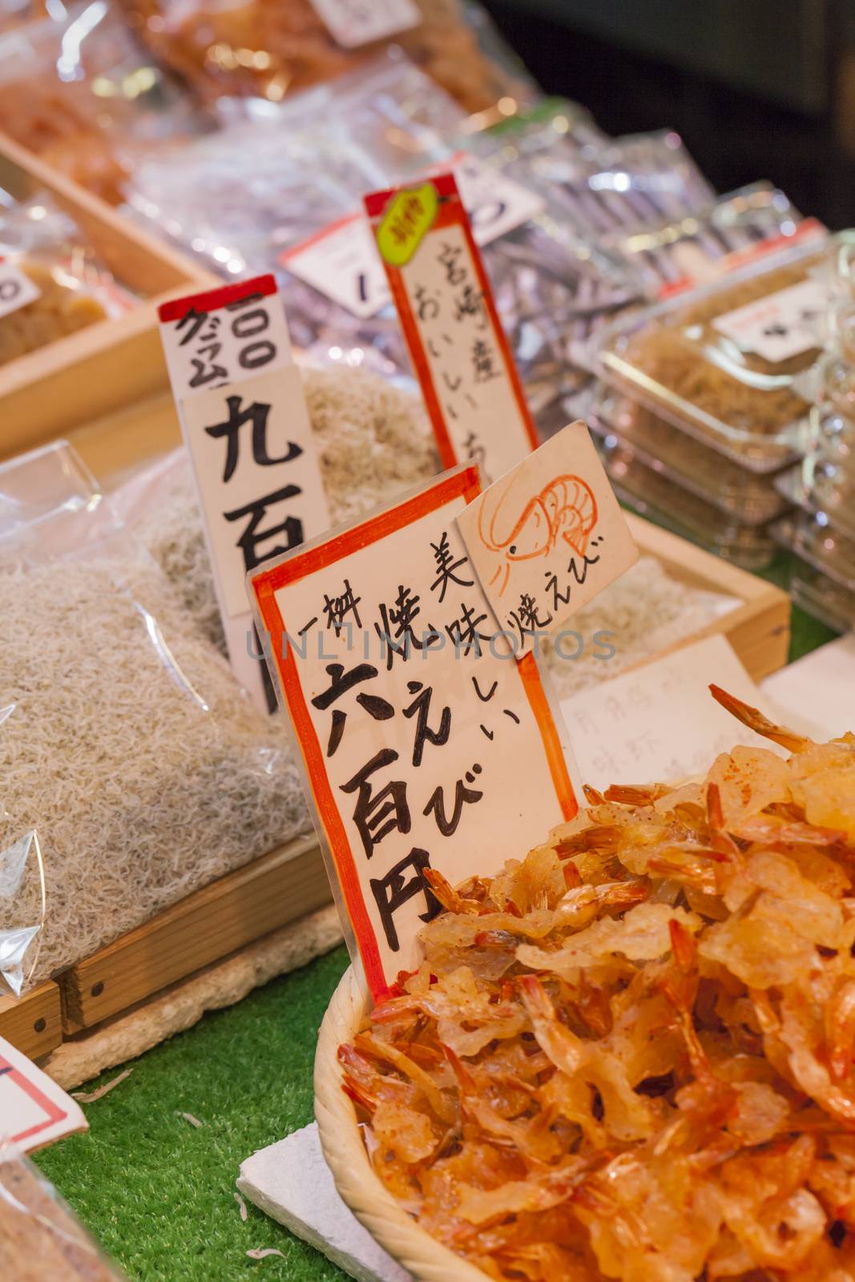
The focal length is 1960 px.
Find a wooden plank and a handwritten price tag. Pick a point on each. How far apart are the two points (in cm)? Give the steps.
Wooden plank: pixel (195, 933), depth ≈ 82.0 cm
Handwritten price tag: pixel (408, 715), depth ≈ 72.6 cm
Difference in the image plane ≈ 13.0 cm
Depth difference = 82.0 - 72.6 = 9.4 cm
Straight-line distance = √(difference in the image plane² + depth difference²) = √(13.0² + 9.4²) = 16.0 cm
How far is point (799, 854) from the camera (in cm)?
66.1
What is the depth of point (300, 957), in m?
0.843
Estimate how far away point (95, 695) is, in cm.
83.1
